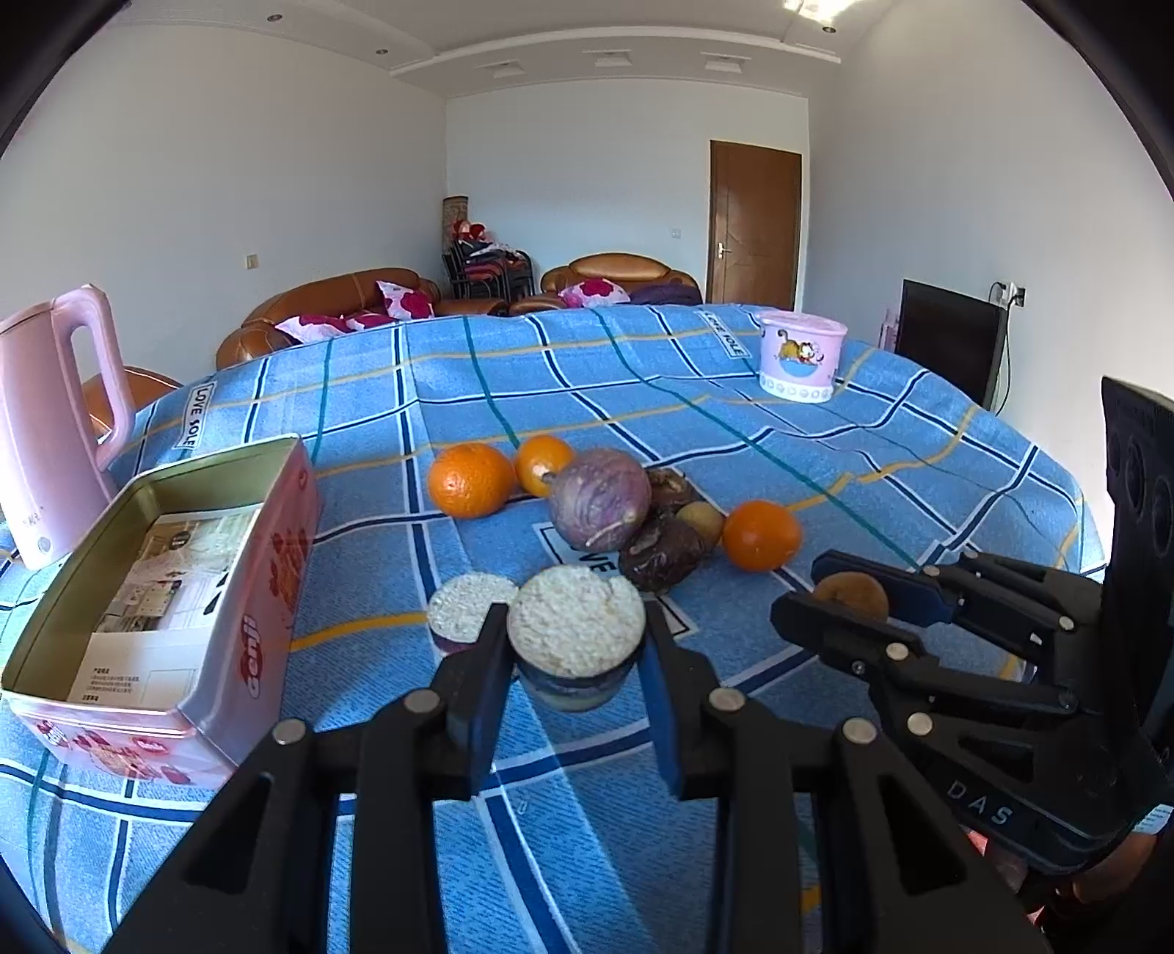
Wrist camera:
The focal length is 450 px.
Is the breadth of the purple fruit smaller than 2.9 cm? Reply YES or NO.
NO
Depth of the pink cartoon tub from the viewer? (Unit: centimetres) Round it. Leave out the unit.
39
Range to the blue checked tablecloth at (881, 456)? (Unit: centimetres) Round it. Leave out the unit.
30
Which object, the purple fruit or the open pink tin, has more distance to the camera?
purple fruit
